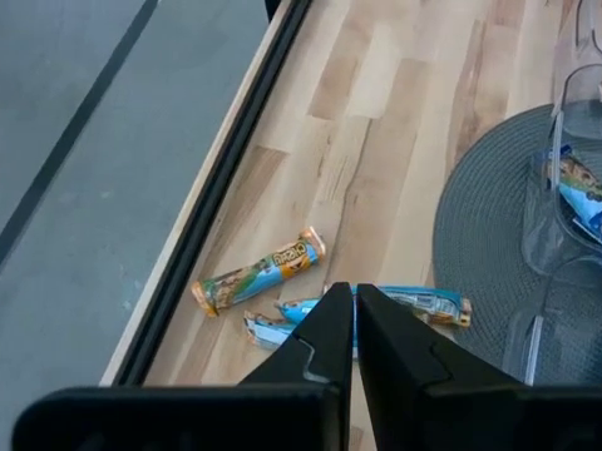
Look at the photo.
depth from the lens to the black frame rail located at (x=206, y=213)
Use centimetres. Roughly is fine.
43
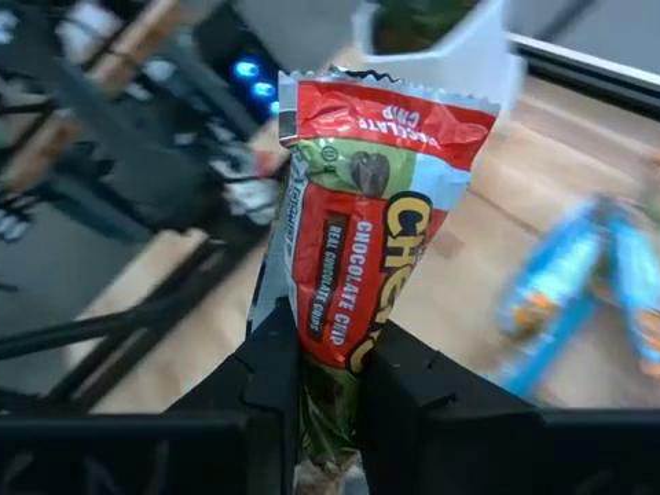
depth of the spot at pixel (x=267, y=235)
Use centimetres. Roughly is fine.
58
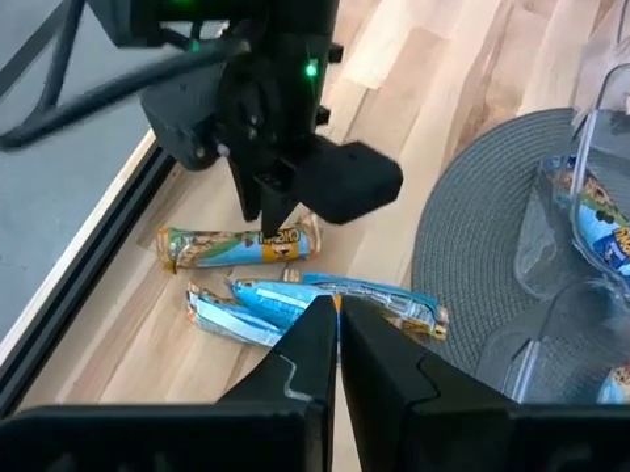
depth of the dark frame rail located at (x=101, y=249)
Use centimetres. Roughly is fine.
34
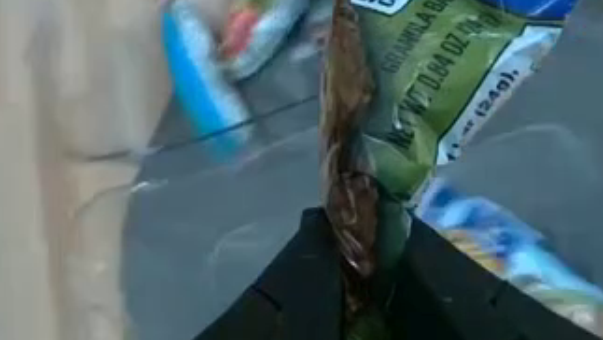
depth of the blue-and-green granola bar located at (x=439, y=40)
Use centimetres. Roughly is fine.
8
